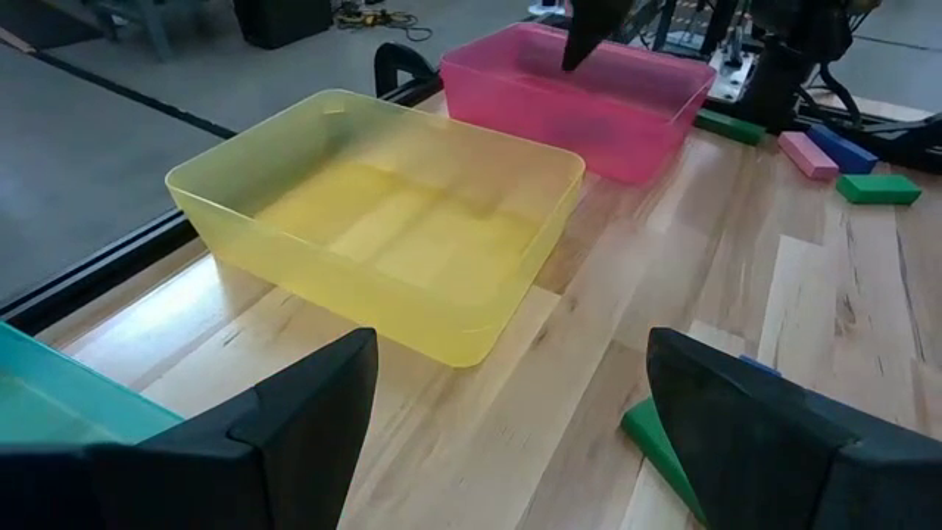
The way the yellow tray at <390, 208> must go, vertically in the frame, to land at the teal tray at <66, 405> is down.
the depth move for the yellow tray at <390, 208> to reach the teal tray at <66, 405>, relative to the camera, is closer
To reach the yellow tray at <390, 208>, the teal tray at <66, 405> would have to move horizontally in the image, toward the right.
